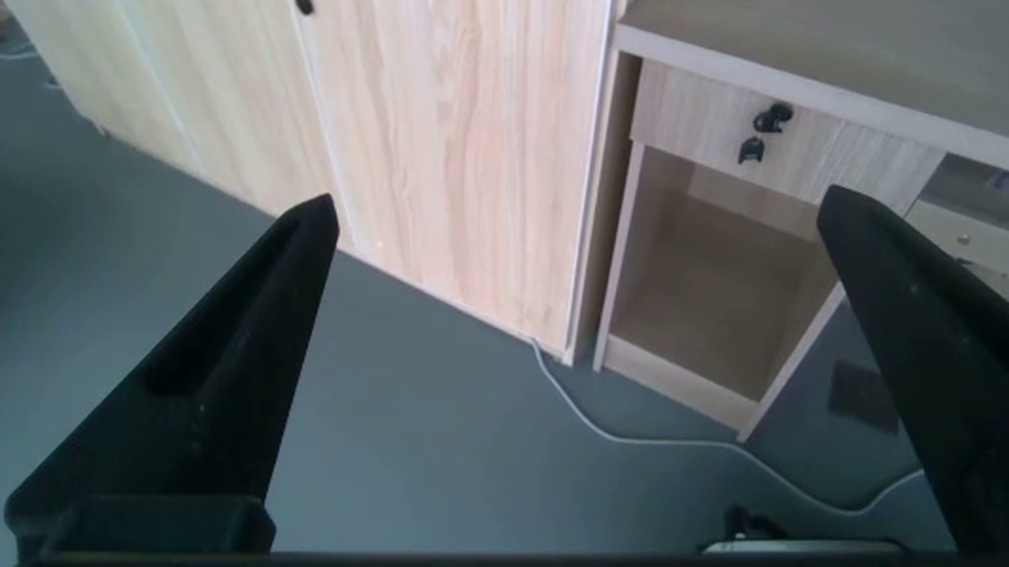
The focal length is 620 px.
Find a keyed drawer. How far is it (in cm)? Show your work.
Pixel: (696, 112)
Edge pixels: (637, 100), (918, 190)
Size in the image = √((918 - 637)² + (190 - 100)²) = 295 px
Physical size ≈ 28.1 cm
Distance from the camera = focal length × physical size / size in the image = 620 × 28.1 / 295 = 59.1 cm
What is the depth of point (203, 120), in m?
1.185
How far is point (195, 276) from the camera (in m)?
1.286
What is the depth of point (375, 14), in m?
0.753
